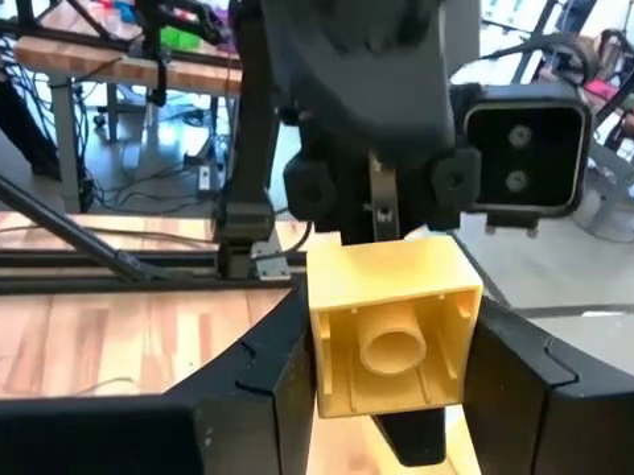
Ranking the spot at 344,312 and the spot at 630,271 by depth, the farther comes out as the spot at 630,271.
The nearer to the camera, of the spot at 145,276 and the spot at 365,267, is the spot at 365,267.
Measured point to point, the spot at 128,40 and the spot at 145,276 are one hundred twenty-six centimetres apart.
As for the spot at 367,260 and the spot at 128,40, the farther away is the spot at 128,40.
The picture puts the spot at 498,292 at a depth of two hundred thirty-three centimetres.
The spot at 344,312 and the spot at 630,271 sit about three hundred fifty-two centimetres from each other.
